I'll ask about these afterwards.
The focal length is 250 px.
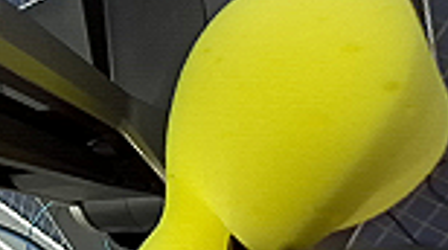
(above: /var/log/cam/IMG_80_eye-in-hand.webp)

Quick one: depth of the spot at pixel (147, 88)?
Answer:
I'd estimate 0.382 m.
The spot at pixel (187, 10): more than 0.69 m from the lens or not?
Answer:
No.
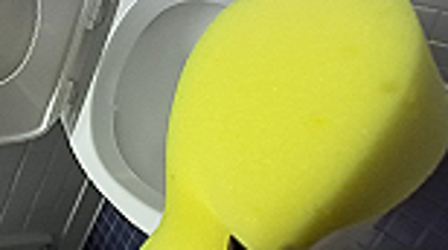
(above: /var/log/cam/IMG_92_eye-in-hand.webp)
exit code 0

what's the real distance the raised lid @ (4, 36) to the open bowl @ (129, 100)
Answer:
0.208 m or so.
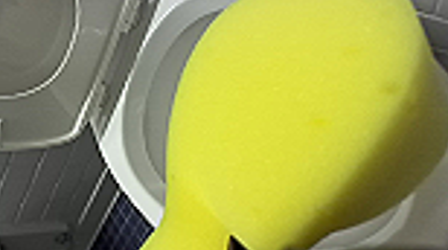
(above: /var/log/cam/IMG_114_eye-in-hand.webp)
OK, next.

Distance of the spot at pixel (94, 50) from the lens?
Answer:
That's 0.371 m.
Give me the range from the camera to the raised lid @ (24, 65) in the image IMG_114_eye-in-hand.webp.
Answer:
Roughly 0.339 m.
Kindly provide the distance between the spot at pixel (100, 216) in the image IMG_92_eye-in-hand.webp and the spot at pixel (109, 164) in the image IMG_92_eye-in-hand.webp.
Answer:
Best guess: 0.740 m.
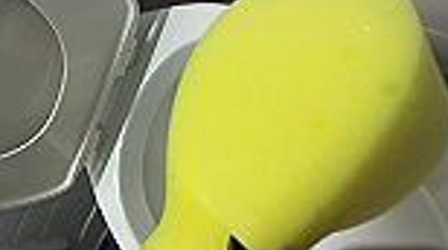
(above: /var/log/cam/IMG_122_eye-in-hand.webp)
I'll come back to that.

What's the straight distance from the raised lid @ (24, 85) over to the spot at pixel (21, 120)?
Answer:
0.044 m
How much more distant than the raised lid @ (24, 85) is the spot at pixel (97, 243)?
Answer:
By about 0.757 m.
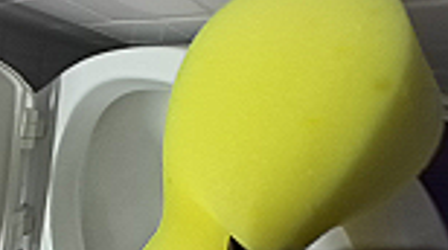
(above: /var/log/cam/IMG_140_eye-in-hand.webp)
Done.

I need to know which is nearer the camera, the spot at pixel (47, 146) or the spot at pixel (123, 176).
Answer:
The spot at pixel (47, 146) is the nearer one.
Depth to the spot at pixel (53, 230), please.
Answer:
That's 0.361 m.
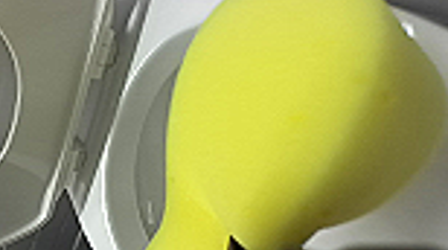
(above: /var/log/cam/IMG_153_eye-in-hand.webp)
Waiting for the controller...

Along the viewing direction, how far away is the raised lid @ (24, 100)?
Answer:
Roughly 0.234 m from the viewpoint.
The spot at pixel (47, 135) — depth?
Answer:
It's about 0.265 m away.
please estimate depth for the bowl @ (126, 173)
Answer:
0.344 m, roughly.
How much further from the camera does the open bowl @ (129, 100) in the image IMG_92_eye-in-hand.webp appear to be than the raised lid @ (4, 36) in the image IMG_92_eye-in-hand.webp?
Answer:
Roughly 0.141 m.
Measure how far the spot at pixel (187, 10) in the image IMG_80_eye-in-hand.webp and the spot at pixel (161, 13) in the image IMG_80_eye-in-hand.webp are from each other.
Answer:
Around 0.043 m, point to point.
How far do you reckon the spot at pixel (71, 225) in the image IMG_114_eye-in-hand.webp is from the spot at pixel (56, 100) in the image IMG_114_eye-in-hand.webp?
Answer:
Around 0.804 m.
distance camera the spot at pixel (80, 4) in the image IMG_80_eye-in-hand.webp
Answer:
Looks like 0.369 m.
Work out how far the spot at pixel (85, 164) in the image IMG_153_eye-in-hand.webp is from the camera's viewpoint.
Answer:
Roughly 0.333 m.
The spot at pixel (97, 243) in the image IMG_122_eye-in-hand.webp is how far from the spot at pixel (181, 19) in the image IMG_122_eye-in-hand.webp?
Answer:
About 1.094 m, straight-line.
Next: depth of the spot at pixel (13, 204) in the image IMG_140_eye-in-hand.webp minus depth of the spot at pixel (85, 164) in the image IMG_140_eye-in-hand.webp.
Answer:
Around -0.066 m, I think.
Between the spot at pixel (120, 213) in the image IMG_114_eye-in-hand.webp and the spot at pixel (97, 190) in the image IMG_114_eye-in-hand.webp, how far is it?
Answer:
It's about 0.133 m.
